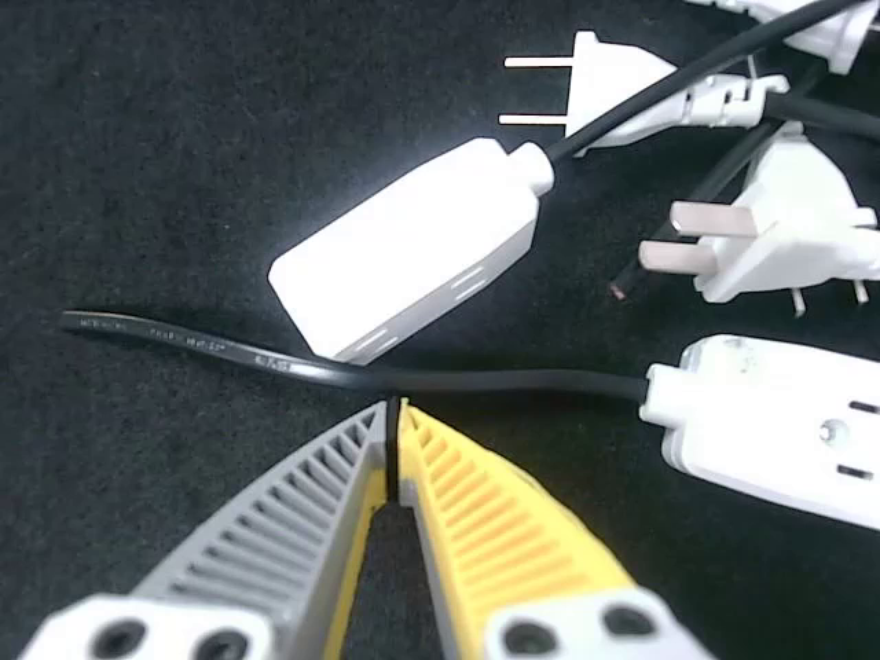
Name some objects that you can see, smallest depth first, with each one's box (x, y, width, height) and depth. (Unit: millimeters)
1. white extension cord socket: [268, 139, 286, 225]; 111 mm
2. white extension cord socket: [639, 336, 241, 193]; 114 mm
3. white power plug: [639, 124, 241, 191]; 115 mm
4. black cable: [546, 0, 313, 162]; 123 mm
5. black cable: [764, 92, 116, 50]; 124 mm
6. white power plug: [499, 32, 290, 115]; 125 mm
7. white power plug: [685, 0, 195, 74]; 125 mm
8. black cable: [609, 62, 219, 238]; 126 mm
9. black cable: [59, 311, 589, 92]; 126 mm
10. black cable: [385, 396, 17, 106]; 131 mm

